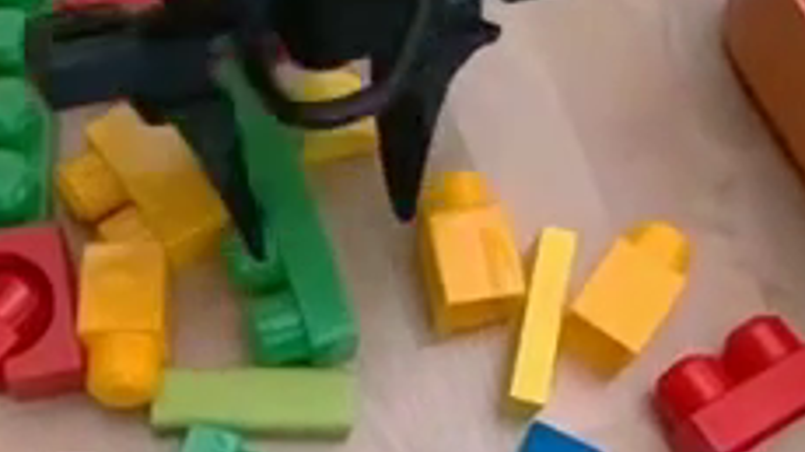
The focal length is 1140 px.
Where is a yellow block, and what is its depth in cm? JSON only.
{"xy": [561, 243], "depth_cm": 44.1}
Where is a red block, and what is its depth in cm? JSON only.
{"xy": [740, 397], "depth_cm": 41.4}
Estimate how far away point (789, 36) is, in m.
0.432
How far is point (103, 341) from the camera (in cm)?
41.8
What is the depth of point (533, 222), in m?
0.470
